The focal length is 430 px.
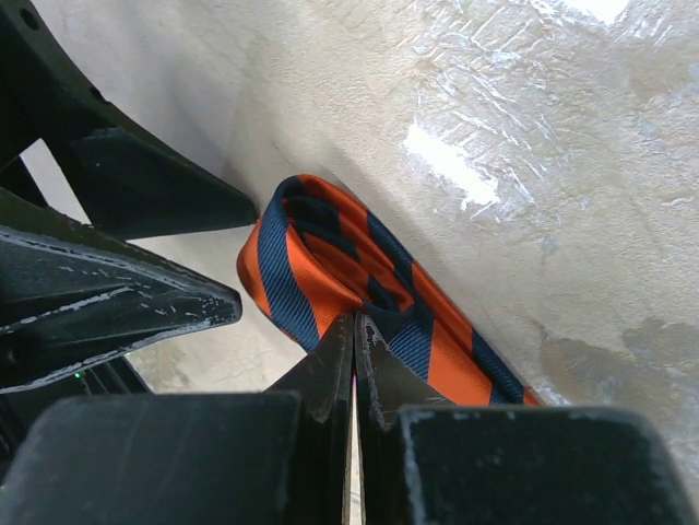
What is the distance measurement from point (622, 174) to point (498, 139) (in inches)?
1.43

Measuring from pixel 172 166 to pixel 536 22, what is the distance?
0.149 metres

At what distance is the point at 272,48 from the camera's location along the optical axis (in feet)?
0.573

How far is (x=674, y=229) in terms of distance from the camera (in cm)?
11.4

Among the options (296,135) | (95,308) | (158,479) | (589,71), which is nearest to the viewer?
(158,479)

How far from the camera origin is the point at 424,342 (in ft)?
0.507

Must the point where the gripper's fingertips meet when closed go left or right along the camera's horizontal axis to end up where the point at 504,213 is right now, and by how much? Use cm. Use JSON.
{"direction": "right", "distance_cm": 4.9}

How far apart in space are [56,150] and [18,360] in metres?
0.089

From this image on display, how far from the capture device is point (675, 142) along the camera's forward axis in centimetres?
10.9

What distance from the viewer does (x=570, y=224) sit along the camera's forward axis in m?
0.129

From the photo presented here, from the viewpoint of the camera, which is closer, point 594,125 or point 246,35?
point 594,125

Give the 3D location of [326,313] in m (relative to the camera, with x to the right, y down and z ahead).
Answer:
(-0.011, 0.015, 0.147)

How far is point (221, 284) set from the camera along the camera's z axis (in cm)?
15.0

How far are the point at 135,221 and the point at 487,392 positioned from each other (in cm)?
17.0

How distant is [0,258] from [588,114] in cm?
17.2

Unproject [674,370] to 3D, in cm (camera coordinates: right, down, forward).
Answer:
(9.2, 2.9, 12.4)

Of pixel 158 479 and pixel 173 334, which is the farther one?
pixel 173 334

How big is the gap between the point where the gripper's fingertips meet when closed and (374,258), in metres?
0.029

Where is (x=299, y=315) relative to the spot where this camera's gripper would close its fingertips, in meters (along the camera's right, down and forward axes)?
(-0.019, -0.002, 0.001)

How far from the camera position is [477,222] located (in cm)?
14.6

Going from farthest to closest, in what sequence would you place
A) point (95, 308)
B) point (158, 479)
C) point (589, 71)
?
point (95, 308)
point (589, 71)
point (158, 479)

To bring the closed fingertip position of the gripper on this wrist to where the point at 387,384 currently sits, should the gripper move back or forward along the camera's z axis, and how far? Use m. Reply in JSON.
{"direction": "back", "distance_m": 0.065}

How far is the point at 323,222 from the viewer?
0.168 metres

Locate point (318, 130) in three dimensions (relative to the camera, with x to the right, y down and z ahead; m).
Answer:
(-0.016, -0.056, 0.173)

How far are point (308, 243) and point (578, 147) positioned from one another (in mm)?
91

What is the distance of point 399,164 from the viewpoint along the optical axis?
0.515ft

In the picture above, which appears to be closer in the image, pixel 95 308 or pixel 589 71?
pixel 589 71
